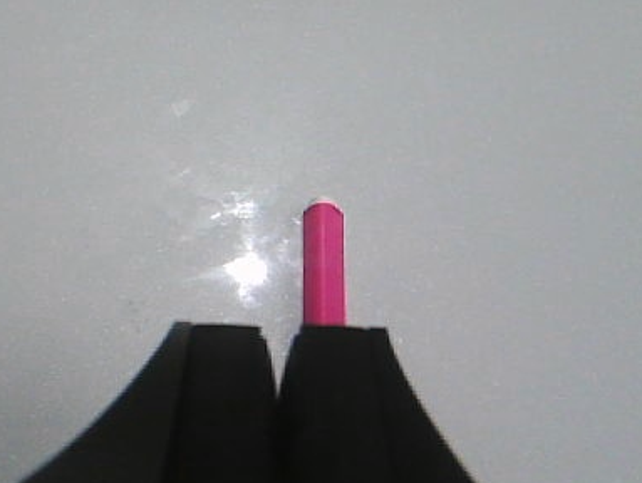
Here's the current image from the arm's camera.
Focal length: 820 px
farthest of the surface at (490, 366) and the surface at (155, 371):
The surface at (490, 366).
camera-to-surface at (270, 391) distance:
0.100 meters.
far object the surface at (569, 46) vs the surface at (319, 351):
The surface at (569, 46).
